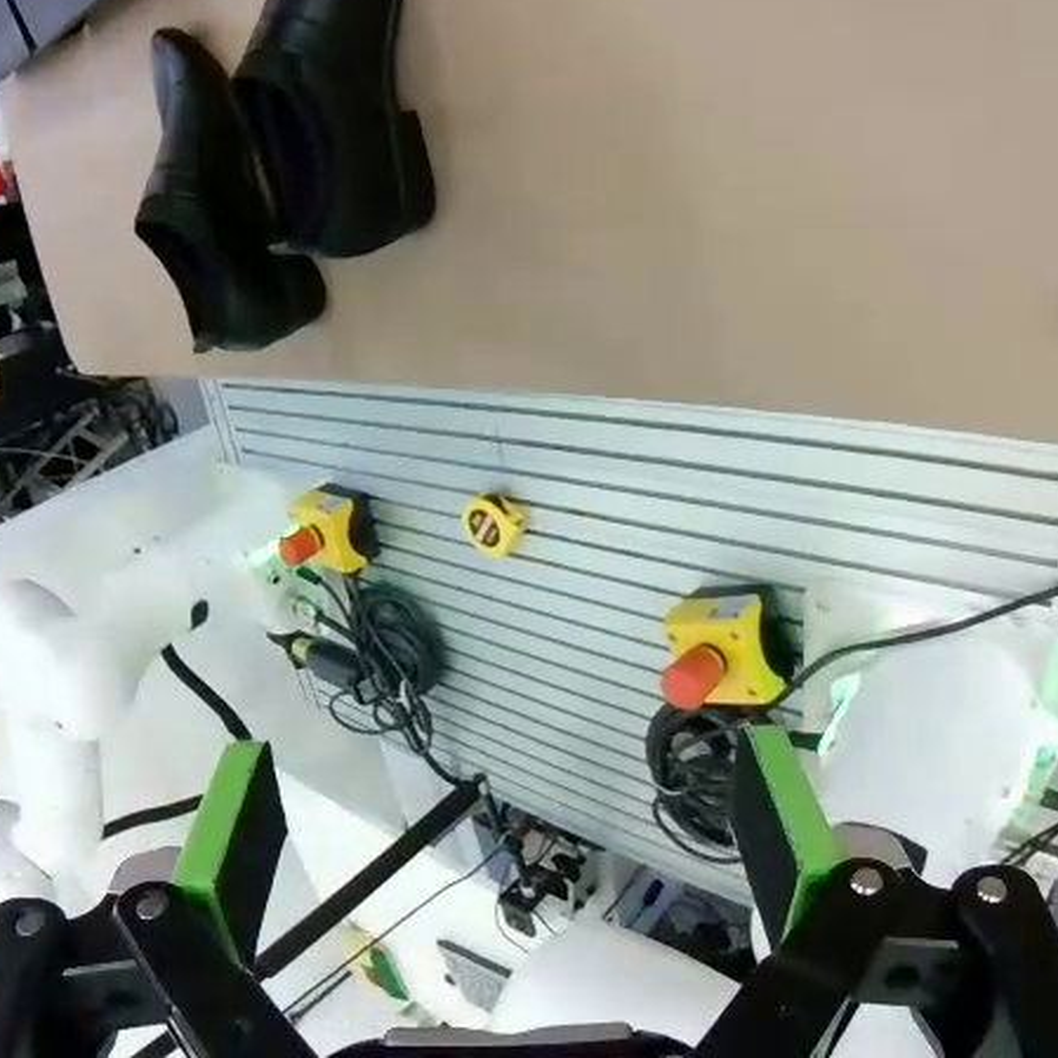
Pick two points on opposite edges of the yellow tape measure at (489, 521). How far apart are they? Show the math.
Actual size ≈ 5.7 cm
Opposite edges: (470, 505), (515, 544)
Size in pixels = √((515 - 470)² + (544 - 505)²) = 60 px
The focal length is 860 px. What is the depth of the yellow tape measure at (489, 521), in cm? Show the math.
Distance = focal length · actual size / size in pixels = 860 · 5.7 / 60 = 81.7 cm
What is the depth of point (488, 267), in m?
0.503
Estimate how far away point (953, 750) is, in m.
0.501
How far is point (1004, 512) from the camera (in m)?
0.483
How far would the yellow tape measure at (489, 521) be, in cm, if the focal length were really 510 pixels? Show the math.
Distance = focal length · actual size / size in pixels = 510 · 5.7 / 60 = 48.5 cm
